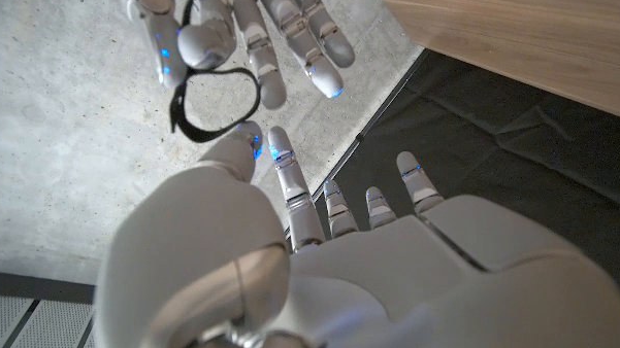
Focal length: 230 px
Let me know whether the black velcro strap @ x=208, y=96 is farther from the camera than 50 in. No
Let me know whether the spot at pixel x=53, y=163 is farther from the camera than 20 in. Yes
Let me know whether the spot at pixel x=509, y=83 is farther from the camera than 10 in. Yes
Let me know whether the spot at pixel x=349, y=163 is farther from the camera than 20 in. Yes
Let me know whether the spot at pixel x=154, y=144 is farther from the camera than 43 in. No
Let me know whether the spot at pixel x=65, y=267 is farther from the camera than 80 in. No
